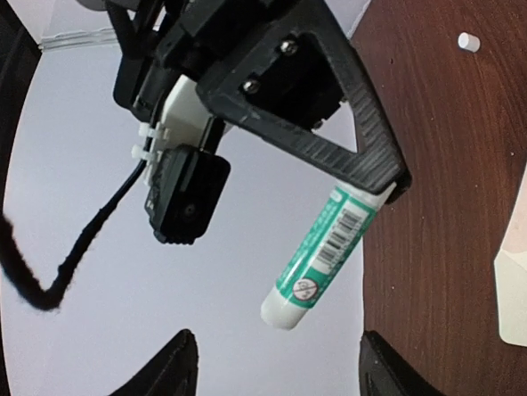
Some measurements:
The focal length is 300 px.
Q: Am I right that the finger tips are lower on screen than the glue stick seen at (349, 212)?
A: Yes.
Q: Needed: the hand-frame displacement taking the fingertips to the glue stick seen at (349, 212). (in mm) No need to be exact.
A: 24mm to the right, 38mm up and 27mm forward.
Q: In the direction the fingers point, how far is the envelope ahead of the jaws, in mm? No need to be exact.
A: 112mm more.
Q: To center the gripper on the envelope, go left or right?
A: I'd say right.
